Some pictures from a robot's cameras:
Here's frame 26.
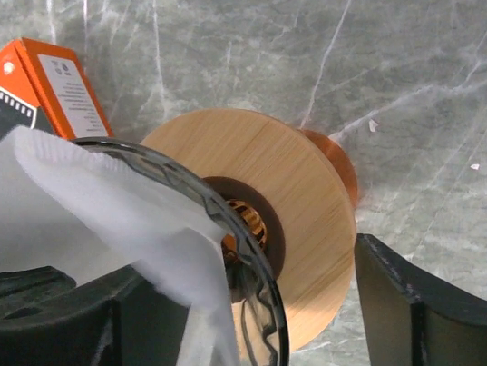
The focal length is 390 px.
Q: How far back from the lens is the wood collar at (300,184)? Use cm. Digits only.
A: 16.3
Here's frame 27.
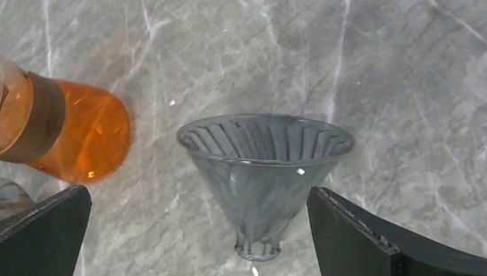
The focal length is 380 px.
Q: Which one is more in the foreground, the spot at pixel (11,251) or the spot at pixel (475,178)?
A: spot at pixel (11,251)
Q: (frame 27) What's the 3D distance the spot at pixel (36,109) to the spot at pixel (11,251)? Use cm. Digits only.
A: 17.7
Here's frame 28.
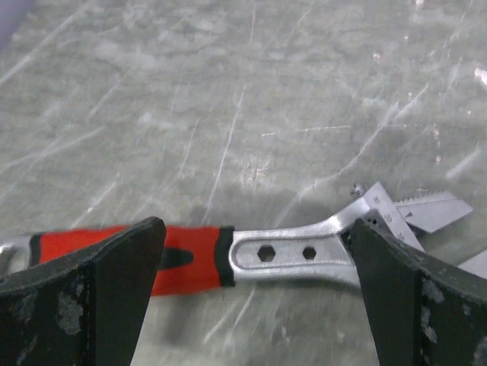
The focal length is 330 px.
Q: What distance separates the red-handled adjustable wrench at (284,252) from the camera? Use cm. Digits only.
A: 15.5
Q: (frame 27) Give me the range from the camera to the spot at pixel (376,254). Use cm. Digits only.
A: 9.0
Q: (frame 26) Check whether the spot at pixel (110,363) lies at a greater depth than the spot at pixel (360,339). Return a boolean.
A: False
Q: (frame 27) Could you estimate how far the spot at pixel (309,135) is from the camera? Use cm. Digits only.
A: 27.2
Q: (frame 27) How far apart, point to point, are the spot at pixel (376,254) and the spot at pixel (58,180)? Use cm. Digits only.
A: 32.8
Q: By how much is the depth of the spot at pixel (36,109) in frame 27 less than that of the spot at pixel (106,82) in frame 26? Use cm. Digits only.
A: 12.5
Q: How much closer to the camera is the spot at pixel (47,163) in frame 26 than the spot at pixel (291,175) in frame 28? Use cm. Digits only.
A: 7.2
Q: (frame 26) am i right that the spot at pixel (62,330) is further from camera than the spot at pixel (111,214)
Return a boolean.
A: False
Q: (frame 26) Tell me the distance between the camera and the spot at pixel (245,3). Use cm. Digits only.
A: 30.2
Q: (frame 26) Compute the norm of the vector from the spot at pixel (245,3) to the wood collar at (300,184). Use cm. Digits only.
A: 19.6
